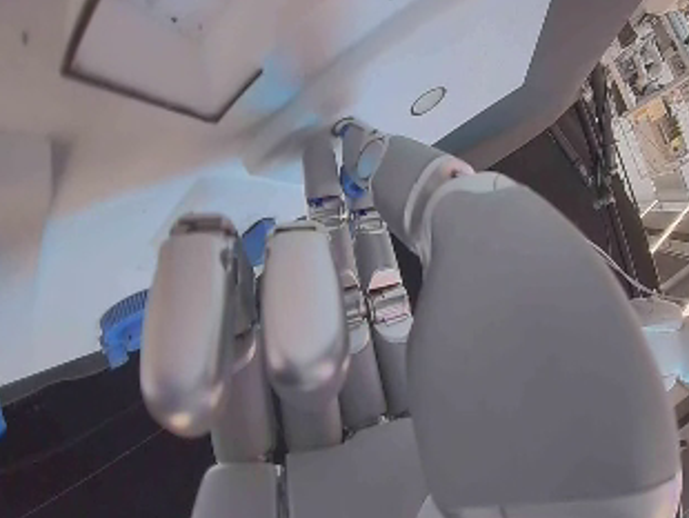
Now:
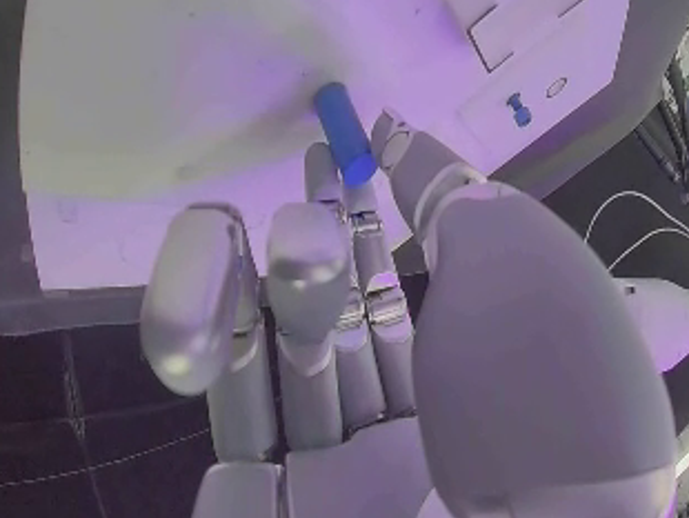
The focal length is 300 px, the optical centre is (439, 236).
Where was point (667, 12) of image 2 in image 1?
[610, 3]
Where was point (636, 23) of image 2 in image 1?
[567, 11]
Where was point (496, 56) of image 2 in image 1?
[223, 90]
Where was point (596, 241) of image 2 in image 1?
hidden
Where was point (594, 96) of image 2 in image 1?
[497, 103]
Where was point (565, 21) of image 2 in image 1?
out of view
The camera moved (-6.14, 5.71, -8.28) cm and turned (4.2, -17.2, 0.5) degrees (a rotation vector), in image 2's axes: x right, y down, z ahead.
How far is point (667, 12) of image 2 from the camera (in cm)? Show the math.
Match in image 1: (610, 3)
Lens distortion: too large to triangulate
Estimated depth ≈ 22.9 cm
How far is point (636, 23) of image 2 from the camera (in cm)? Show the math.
Match in image 1: (567, 11)
Lens distortion: too large to triangulate
Estimated depth ≈ 22.1 cm
